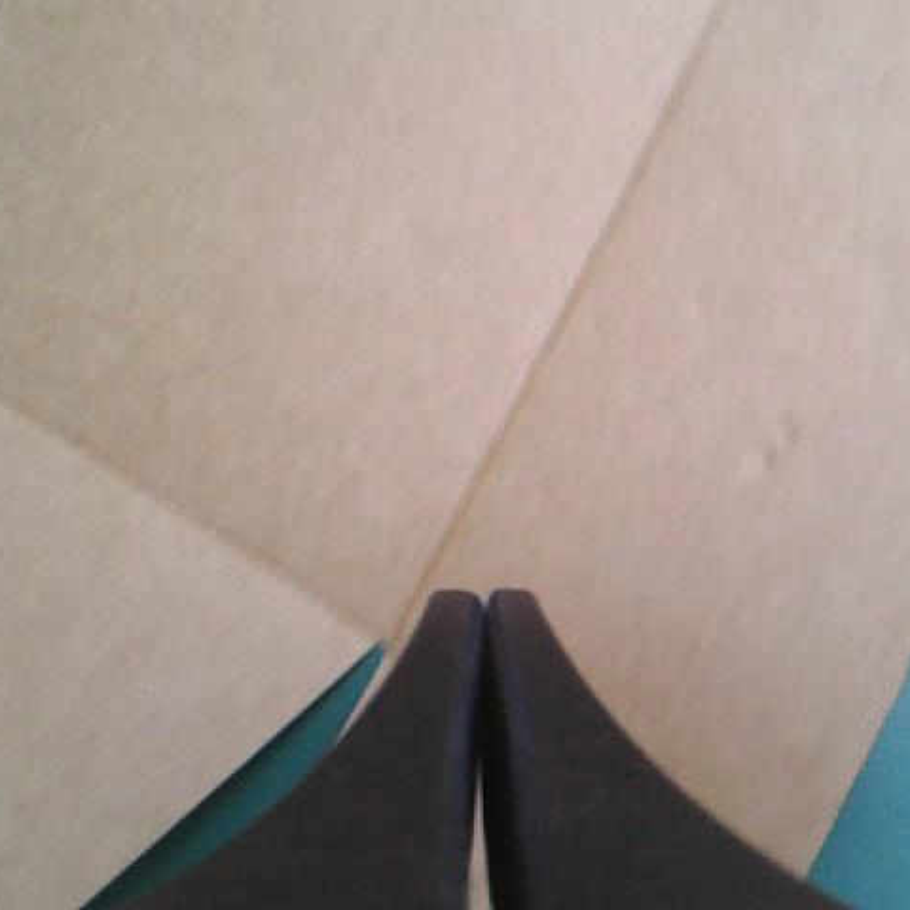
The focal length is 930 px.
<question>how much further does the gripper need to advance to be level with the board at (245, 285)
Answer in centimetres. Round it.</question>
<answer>14 centimetres</answer>
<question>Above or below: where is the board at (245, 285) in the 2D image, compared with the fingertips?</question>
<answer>above</answer>
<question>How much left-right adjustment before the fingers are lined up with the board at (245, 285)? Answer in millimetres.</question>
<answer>61 millimetres to the left</answer>
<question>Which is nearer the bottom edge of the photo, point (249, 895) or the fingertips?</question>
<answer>point (249, 895)</answer>
